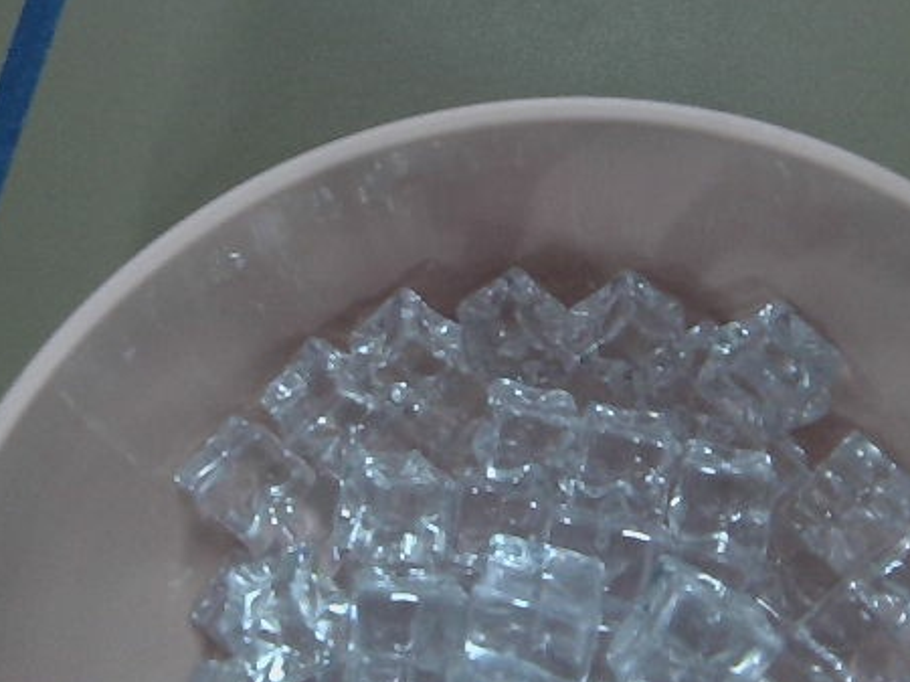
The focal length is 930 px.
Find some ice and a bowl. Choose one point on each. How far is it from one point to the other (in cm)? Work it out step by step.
Ice: at (269, 610), depth ≈ 18.7 cm
Bowl: at (63, 567), depth ≈ 16.4 cm
Difference across the image ≈ 3.6 cm
Depth difference = 18.7 − 16.4 = 2.3 cm
Straight-line distance = √(difference across the image² + depth difference²) = √(3.6² + 2.3²) = 4.3 cm
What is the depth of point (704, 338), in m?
0.194
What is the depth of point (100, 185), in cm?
23.6
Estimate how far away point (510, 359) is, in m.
0.198
